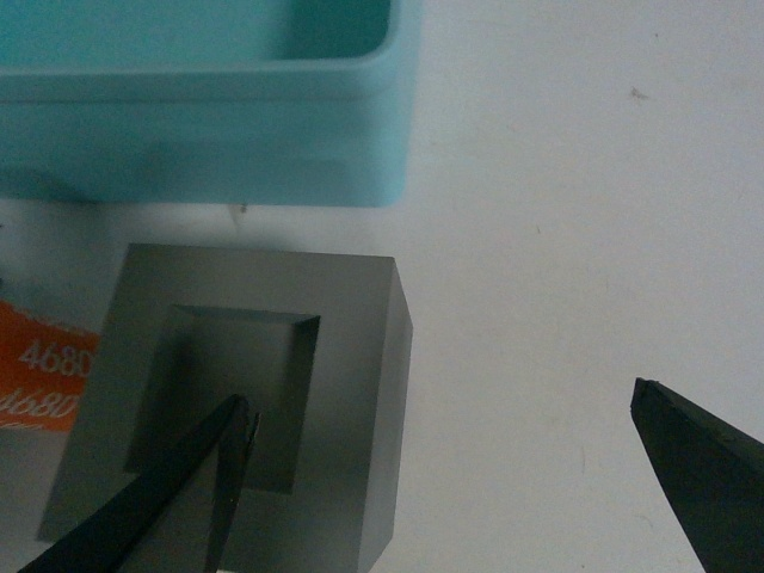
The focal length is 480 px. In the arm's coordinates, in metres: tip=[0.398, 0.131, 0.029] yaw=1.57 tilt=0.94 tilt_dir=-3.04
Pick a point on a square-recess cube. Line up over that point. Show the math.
Square-recess cube: at (358, 346)
Going straight down, the gripper lands at: (436, 449)
Error right in the picture ~ -0.019 m
Error up in the picture ~ 0.022 m
Picture right, in the arm's axes = (cos(yaw), sin(yaw)) = (cos(1.57), sin(1.57)) = (0.001, 1.000)
Picture up, in the arm's axes = (-sin(yaw), cos(yaw)) = (-1.000, 0.001)
Move = error right * picture right + error up * picture up = -0.019 * (0.001, 1.000) + 0.022 * (-1.000, 0.001) = (-0.022, -0.019) m
Goal = tip + move = (0.398, 0.131) + (-0.022, -0.019) = (0.376, 0.112) m
Distance to move = sqrt((-0.022)**2 + (-0.019)**2) = 0.029 m
Already lined up (within 0.02 m)? 0.029 >= 0.02, so no
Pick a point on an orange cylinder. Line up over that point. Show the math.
Orange cylinder: at (42, 376)
Going straight down, the gripper lands at: (436, 449)
Error right in the picture ~ -0.147 m
Error up in the picture ~ 0.021 m
Picture right, in the arm's axes = (cos(yaw), sin(yaw)) = (cos(1.57), sin(1.57)) = (0.001, 1.000)
Picture up, in the arm's axes = (-sin(yaw), cos(yaw)) = (-1.000, 0.001)
Move = error right * picture right + error up * picture up = -0.147 * (0.001, 1.000) + 0.021 * (-1.000, 0.001) = (-0.021, -0.147) m
Goal = tip + move = (0.398, 0.131) + (-0.021, -0.147) = (0.377, -0.016) m
Distance to move = sqrt((-0.021)**2 + (-0.147)**2) = 0.148 m
Already lined up (within 0.02 m)? 0.148 >= 0.02, so no
